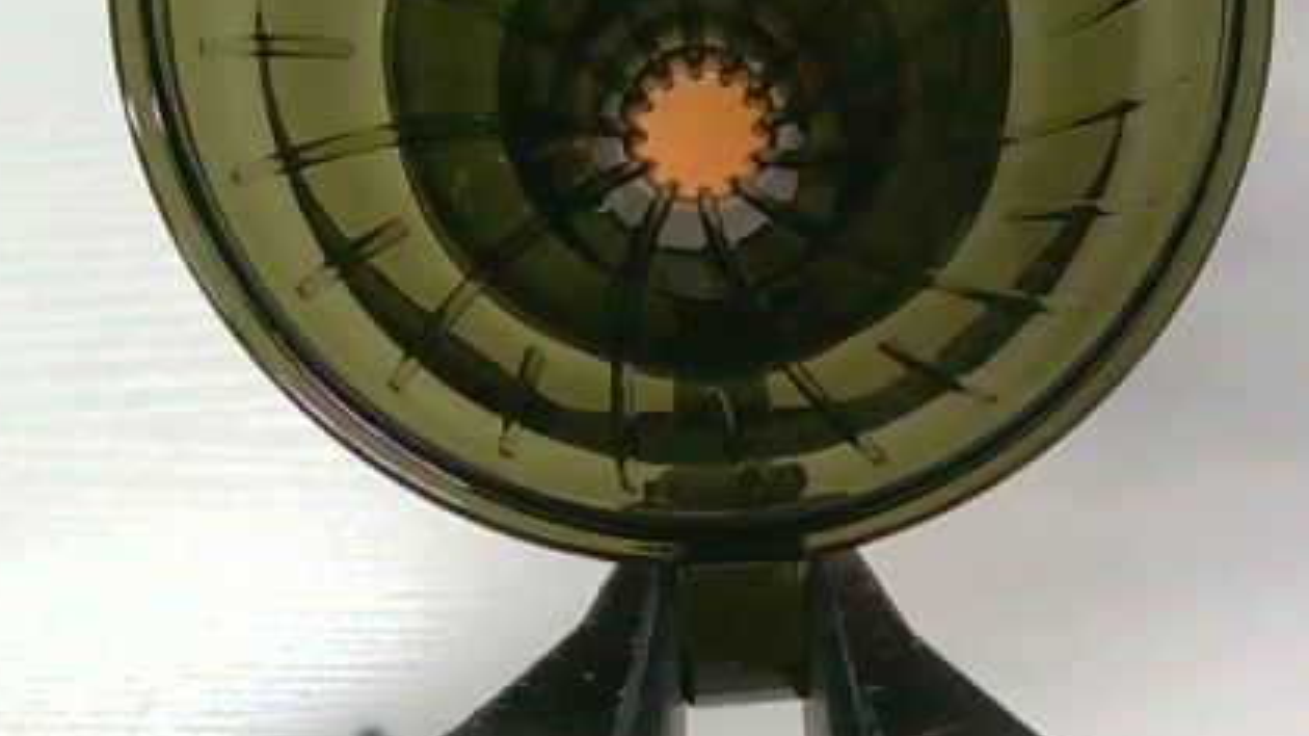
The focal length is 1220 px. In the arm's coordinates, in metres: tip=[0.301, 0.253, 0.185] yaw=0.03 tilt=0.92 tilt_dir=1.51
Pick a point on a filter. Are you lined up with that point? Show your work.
Filter: at (696, 85)
Spot straight below the gripper: (751, 557)
Error right in the picture ~ -0.005 m
Error up in the picture ~ 0.066 m
Picture right, in the arm's axes = (cos(yaw), sin(yaw)) = (cos(0.03), sin(0.03)) = (1.000, 0.030)
Picture up, in the arm's axes = (-sin(yaw), cos(yaw)) = (-0.030, 1.000)
Move = error right * picture right + error up * picture up = -0.005 * (1.000, 0.030) + 0.066 * (-0.030, 1.000) = (-0.007, 0.066) m
Goal = tip + move = (0.301, 0.253) + (-0.007, 0.066) = (0.294, 0.319) m
Distance to move = sqrt((-0.007)**2 + 0.066**2) = 0.066 m
Lined up (within 0.02 m)? 0.066 >= 0.02, so no
